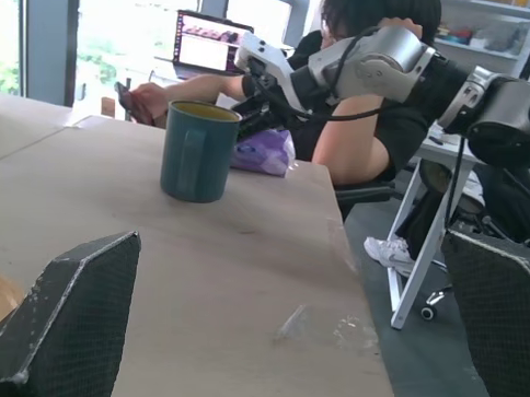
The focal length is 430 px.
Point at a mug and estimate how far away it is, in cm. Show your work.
Location: (197, 150)
Opposite edges: (163, 148), (230, 156)
Size in pixels = √((230 - 163)² + (156 - 148)²) = 67 px
Real size ≈ 7.0 cm
Depth = focal length · real size / size in pixels = 430 · 7.0 / 67 = 44.9 cm
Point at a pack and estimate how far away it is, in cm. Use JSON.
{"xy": [269, 152], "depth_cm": 58.9}
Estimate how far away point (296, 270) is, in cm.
38.1
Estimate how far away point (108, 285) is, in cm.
8.1
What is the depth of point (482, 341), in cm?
8.1
